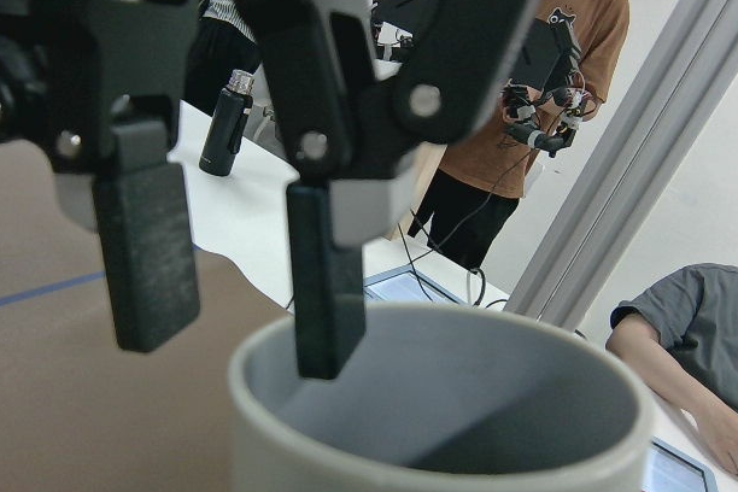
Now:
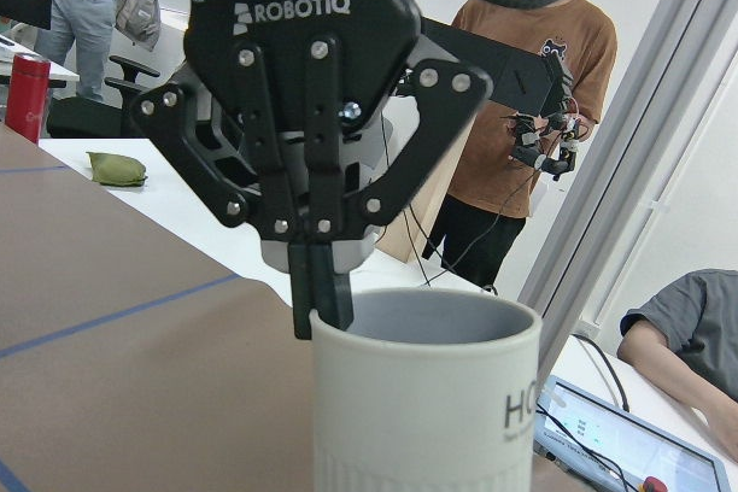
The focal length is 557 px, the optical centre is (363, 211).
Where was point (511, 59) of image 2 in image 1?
hidden
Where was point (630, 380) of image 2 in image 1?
hidden
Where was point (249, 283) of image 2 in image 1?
[208, 257]
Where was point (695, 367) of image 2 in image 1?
[686, 365]
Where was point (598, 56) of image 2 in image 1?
[609, 29]
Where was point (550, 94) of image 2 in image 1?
[556, 67]
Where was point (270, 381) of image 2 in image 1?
[219, 373]
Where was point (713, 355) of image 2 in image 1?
[705, 354]
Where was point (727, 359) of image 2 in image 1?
[720, 359]
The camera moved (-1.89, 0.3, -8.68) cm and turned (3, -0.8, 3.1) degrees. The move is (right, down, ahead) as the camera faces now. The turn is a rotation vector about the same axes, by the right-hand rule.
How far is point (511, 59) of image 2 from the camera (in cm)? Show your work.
Same point in image 1: hidden, so can't triangulate
Depth by eye ~ 116.2 cm
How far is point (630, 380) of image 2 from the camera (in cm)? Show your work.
Same point in image 1: hidden, so can't triangulate
Depth by eye ~ 113.3 cm
